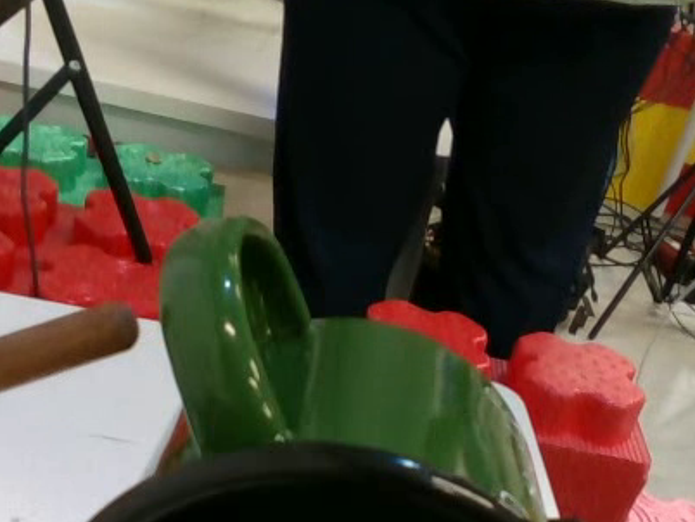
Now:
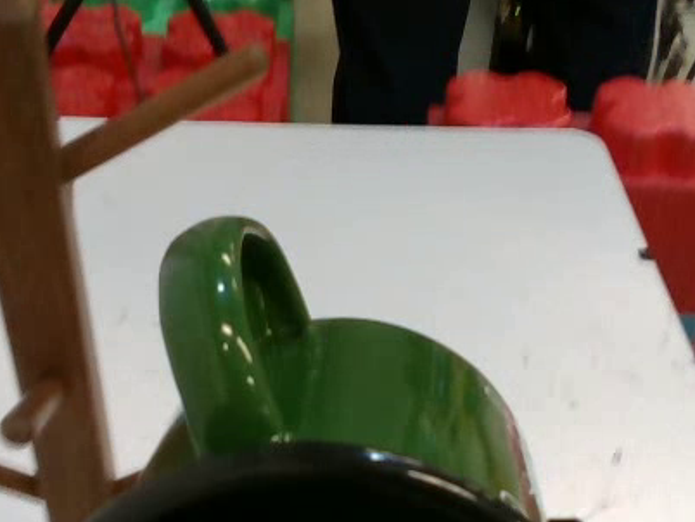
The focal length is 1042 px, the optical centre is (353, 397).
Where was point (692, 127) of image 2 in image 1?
[610, 393]
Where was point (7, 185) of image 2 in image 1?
out of view
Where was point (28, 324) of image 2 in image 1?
out of view
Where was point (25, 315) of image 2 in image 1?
out of view
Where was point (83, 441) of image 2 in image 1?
out of view
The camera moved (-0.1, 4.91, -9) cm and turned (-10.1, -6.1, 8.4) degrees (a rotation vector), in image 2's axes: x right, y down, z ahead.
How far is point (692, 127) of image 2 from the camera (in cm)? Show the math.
Same point in image 1: (610, 393)
Lens distortion: small
With the camera's turn undone = (610, 393) rotated by (10.1, 6.1, -8.4) degrees = (720, 156)
Parallax in y = 156 − 127 = 29 px
Pixels from centre = 156 − 397 = -241 px
Depth = (focal length × move down − pixels from centre × move ahead) / parallax = (1042 × 4.91 − (-241) × (-9)) / 29 = (5116.22 − 2169) / 29 = 2947.22 / 29 = 101.6 cm
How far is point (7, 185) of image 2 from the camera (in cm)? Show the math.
Same point in image 1: out of view, so can't triangulate
Depth by eye ≈ 27.7 cm
